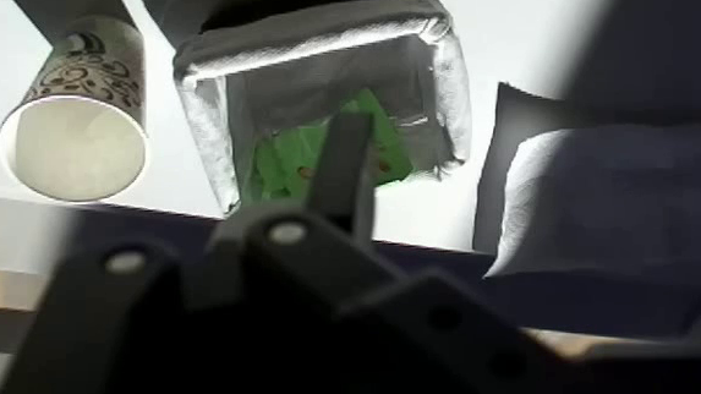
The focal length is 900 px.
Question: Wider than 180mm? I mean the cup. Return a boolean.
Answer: False

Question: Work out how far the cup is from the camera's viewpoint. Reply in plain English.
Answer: Looking through the camera, the cup is about 599mm away.

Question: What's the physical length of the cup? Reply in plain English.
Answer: From one end to the other, the cup is roughly 117mm.

